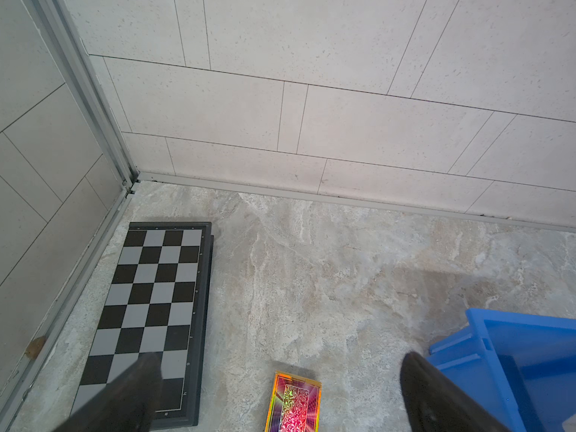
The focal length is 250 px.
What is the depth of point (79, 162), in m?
0.404
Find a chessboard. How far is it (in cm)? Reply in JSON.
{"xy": [154, 294], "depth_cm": 32.9}
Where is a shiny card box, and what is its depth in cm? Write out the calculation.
Position in the image: (294, 402)
Edges: (270, 401), (319, 410)
Span in the image = sqrt((319 - 270)^2 + (410 - 401)^2) = 50 px
True span ≈ 5.7 cm
Depth = focal length * true span / span in the image = 250 * 5.7 / 50 = 28.5 cm
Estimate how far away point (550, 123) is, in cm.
37.6
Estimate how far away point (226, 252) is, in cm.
41.3
